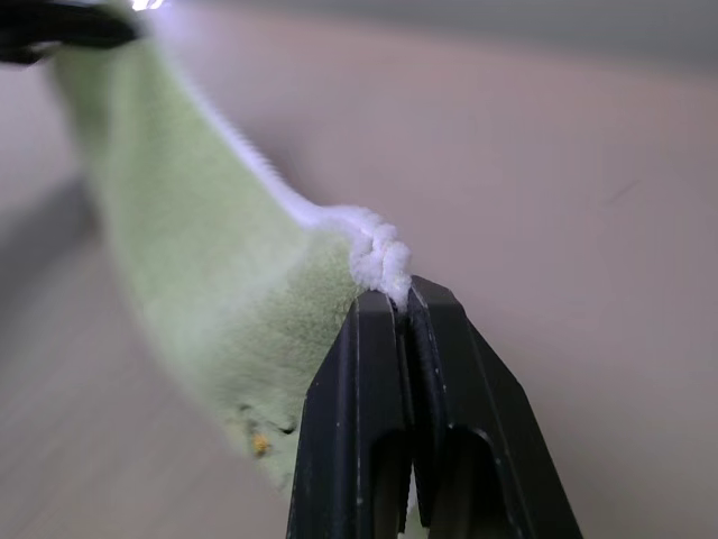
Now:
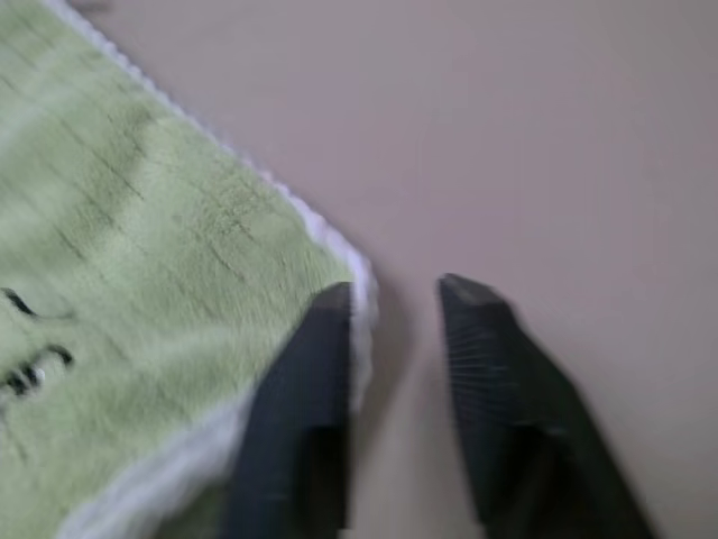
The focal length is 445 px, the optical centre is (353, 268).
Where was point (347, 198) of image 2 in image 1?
hidden
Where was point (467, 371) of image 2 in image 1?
on the gripper
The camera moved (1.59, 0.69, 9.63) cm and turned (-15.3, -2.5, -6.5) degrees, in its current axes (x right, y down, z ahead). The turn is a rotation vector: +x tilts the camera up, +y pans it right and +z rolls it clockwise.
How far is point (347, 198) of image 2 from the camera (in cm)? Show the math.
Match in image 1: hidden, so can't triangulate
Depth ≈ 14.1 cm
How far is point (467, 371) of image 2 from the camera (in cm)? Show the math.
Match in image 1: it moves with the camera, so can't triangulate
Depth ≈ 7.9 cm
